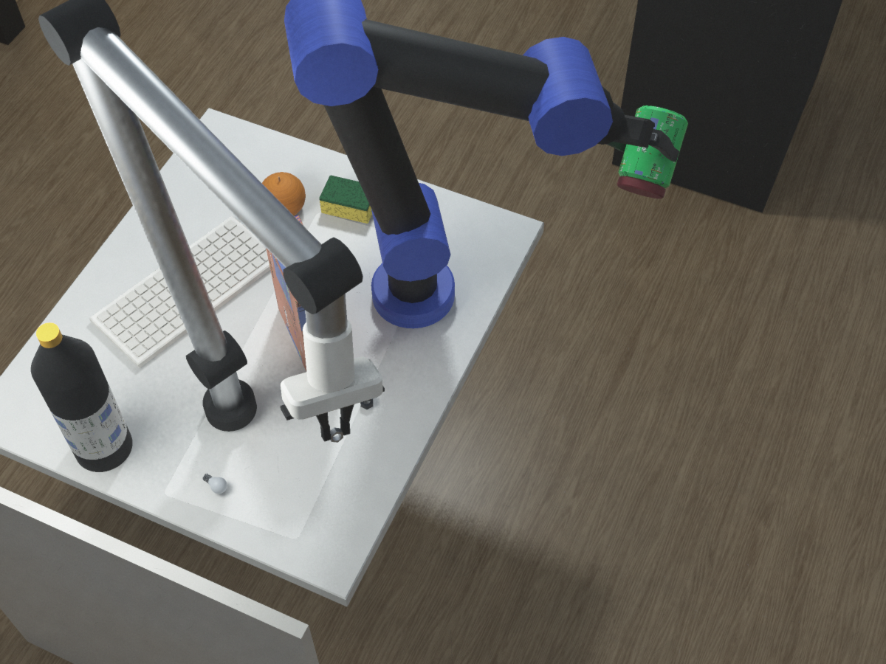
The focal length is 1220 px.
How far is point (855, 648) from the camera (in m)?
2.332
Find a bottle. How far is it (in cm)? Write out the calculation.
Pixel: (80, 400)
Opposite edges: (50, 410), (107, 381)
Apparent size = √((107 - 50)² + (410 - 381)²) = 64 px
Real size ≈ 8.5 cm
Depth = focal length × real size / apparent size = 1220 × 8.5 / 64 = 162.0 cm
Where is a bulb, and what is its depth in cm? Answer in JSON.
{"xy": [215, 483], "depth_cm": 179.7}
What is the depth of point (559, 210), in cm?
294.7
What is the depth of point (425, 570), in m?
2.427
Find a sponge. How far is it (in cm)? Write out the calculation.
Pixel: (345, 200)
Opposite edges: (343, 217), (351, 180)
Apparent size = √((351 - 343)² + (217 - 180)²) = 38 px
Real size ≈ 6.5 cm
Depth = focal length × real size / apparent size = 1220 × 6.5 / 38 = 208.7 cm
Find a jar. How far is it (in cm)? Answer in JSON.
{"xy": [650, 161], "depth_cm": 179.7}
